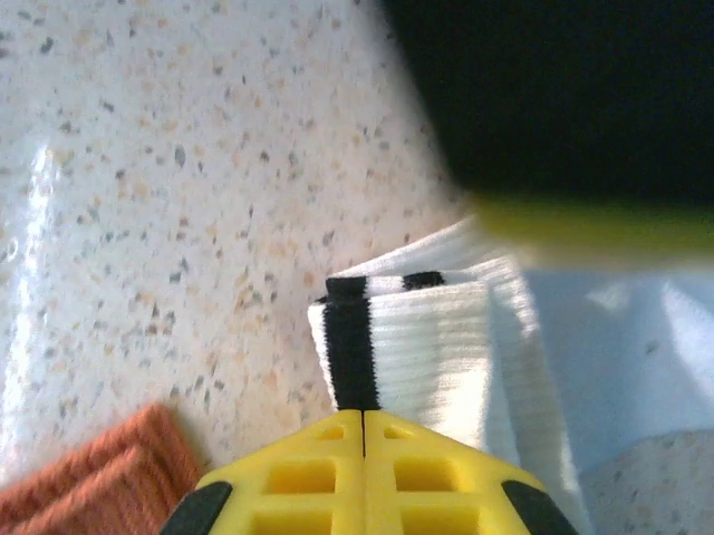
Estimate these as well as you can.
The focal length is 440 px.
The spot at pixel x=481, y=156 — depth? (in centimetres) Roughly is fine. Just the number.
13

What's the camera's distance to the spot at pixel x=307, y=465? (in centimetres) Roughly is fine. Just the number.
7

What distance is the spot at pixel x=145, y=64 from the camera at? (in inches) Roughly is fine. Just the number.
4

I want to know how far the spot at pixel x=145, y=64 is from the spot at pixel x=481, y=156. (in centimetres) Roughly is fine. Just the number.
9

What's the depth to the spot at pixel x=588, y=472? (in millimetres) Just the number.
122

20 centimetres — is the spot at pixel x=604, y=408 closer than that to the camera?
yes

